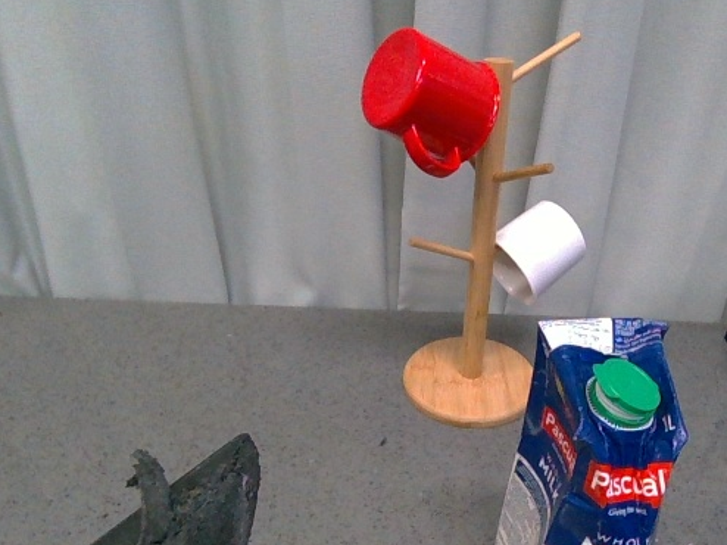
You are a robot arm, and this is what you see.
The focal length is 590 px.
How far laterally do the gripper fingers have to travel to be aligned with the red mug? Left 2.0 cm.
How far in the gripper's pointing direction does the red mug lie beyond the fingertips? 32.1 cm.
Which way must you shift to be aligned with the milk: left or right? Right.
What's the range from the camera to the milk? 26.5 cm.
